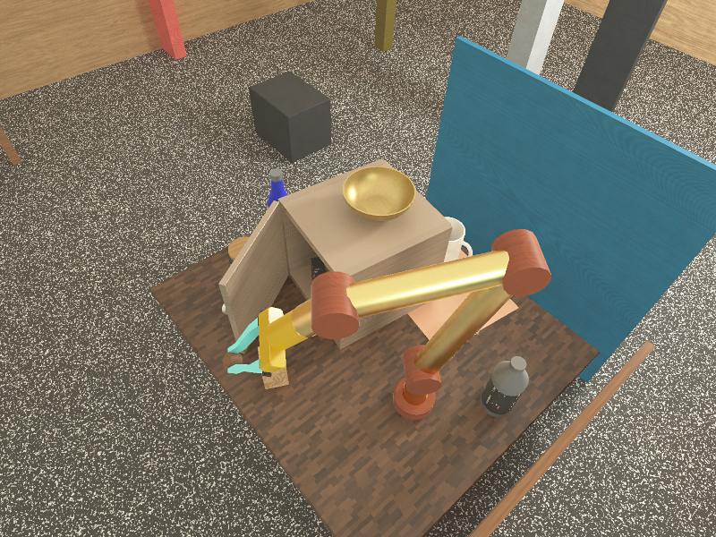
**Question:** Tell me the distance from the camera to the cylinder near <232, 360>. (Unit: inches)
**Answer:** In this image, the depth of the cylinder near <232, 360> is roughly 34.6 in.

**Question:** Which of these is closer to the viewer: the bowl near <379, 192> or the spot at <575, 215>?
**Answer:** Comparing how far the bowl near <379, 192> and the spot at <575, 215> are from the camera, the nearer is the bowl near <379, 192>.

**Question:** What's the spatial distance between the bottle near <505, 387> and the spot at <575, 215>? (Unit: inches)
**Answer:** The vector from the bottle near <505, 387> to the spot at <575, 215> has a length of 28.7 in.

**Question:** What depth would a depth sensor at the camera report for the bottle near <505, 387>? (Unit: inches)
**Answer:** From the viewpoint of this photo, the bottle near <505, 387> is 38.3 in away.

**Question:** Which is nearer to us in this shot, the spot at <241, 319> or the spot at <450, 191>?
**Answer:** Between the spot at <241, 319> and the spot at <450, 191>, the one more in the foreground is the spot at <241, 319>.

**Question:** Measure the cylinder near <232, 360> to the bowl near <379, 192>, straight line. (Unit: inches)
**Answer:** Going straight from the cylinder near <232, 360> to the bowl near <379, 192> covers 19.1 in.

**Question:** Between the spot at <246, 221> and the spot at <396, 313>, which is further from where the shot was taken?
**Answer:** As for the spot at <396, 313> and the spot at <246, 221>, the farther away is the spot at <246, 221>.

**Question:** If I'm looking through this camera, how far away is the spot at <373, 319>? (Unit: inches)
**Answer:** The spot at <373, 319> lies at roughly 45.1 in from the camera.

